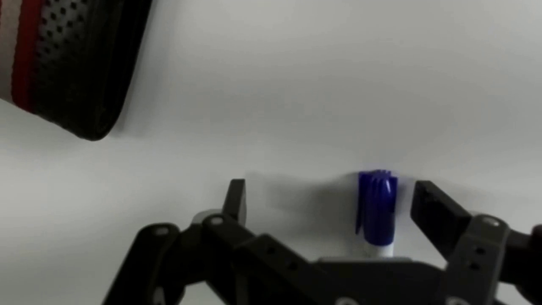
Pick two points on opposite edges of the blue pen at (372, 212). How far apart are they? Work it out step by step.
Physical size ≈ 1.9 cm
Edge pixels: (357, 212), (394, 214)
Size in the image = √((394 − 357)² + (214 − 212)²) = 37 px
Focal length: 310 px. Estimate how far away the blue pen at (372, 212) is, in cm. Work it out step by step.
Distance from the camera = focal length × physical size ÷ size in the image = 310 × 1.9 ÷ 37 = 15.9 cm
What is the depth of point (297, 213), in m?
0.180
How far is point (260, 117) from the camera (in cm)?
16.4
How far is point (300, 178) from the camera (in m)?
0.172
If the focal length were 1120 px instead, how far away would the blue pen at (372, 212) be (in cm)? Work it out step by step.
Distance from the camera = focal length × physical size ÷ size in the image = 1120 × 1.9 ÷ 37 = 57.5 cm
